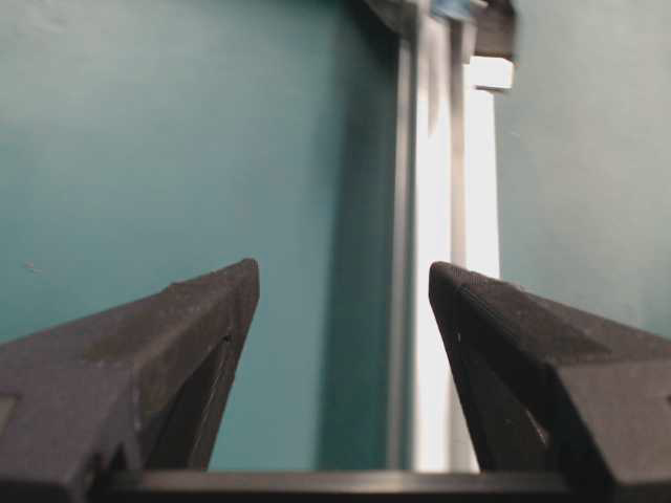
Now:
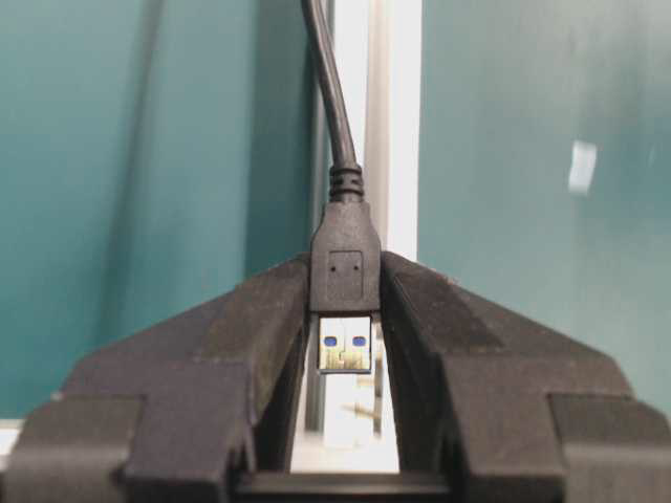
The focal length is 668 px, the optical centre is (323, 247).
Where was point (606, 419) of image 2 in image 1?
on the gripper
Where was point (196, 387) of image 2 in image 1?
on the gripper
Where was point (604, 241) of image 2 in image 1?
out of view
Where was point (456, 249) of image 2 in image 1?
out of view
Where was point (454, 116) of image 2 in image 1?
hidden
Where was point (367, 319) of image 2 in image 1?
moved
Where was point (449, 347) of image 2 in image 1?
on the gripper
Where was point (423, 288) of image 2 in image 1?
on the gripper
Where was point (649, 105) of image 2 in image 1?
out of view
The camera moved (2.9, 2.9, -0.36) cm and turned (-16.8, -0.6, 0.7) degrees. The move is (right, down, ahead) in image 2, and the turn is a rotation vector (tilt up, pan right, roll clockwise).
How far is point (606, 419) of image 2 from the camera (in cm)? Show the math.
Same point in image 1: it moves with the camera, so can't triangulate
Depth by eye ~ 7.3 cm
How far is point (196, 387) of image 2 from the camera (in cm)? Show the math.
Same point in image 1: it moves with the camera, so can't triangulate
Depth by eye ~ 8.3 cm
